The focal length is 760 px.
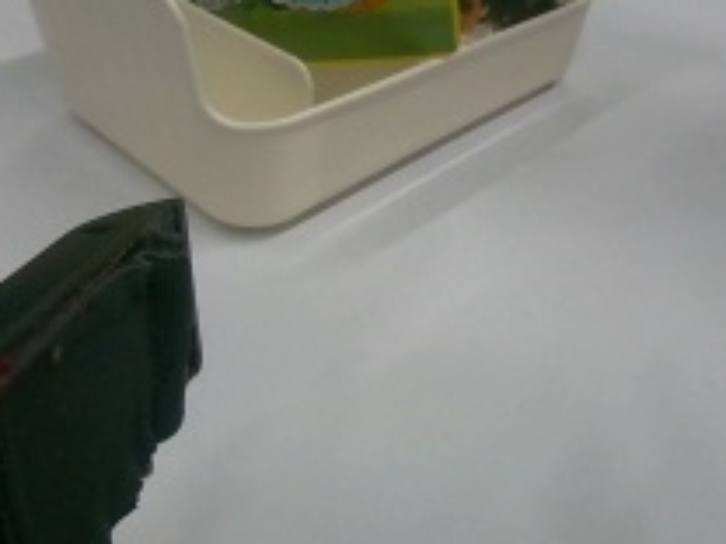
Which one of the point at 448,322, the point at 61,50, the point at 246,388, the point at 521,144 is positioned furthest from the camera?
the point at 521,144

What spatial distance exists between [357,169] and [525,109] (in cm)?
11.4

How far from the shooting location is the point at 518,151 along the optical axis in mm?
330

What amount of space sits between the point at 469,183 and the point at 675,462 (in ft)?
0.463

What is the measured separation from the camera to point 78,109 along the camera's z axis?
31.7cm

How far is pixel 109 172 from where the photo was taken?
303 millimetres

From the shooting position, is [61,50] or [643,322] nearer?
[643,322]

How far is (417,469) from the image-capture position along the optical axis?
210 mm

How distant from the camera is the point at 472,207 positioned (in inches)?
11.73

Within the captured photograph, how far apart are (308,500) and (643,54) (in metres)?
0.331

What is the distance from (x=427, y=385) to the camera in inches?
9.12

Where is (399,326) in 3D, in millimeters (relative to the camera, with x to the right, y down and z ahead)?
(12, 17, 249)

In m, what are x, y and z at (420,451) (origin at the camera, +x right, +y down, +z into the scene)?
(0.017, 0.050, 0.215)

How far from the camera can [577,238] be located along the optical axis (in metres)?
0.286

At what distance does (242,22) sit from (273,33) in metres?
0.012

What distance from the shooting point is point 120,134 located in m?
0.297

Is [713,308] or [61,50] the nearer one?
[713,308]

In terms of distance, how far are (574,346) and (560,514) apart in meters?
0.061

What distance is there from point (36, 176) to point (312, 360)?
139mm

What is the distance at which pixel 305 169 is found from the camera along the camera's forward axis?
263mm

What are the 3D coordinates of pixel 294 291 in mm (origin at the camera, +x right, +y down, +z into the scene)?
(-22, 6, 259)

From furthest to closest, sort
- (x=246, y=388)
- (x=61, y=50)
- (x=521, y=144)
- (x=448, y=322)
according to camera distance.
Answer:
(x=521, y=144)
(x=61, y=50)
(x=448, y=322)
(x=246, y=388)

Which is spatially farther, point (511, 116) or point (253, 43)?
point (511, 116)
